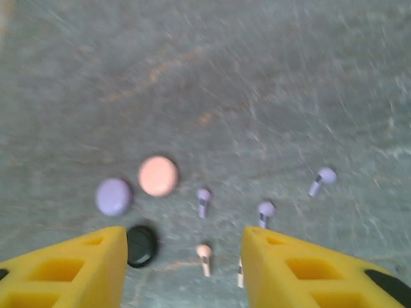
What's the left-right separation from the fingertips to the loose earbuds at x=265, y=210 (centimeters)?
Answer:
right 8.5 cm
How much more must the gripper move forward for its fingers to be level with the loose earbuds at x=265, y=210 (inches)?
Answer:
approximately 6.2 in
